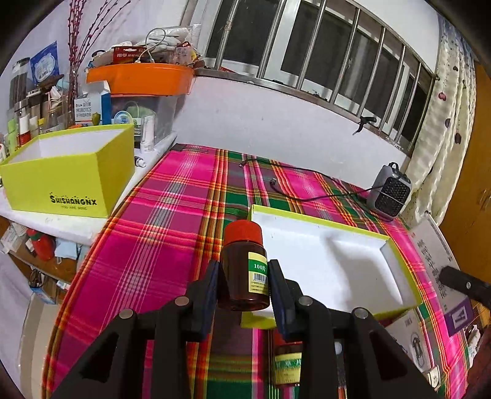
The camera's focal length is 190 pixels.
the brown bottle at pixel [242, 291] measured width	2.6cm
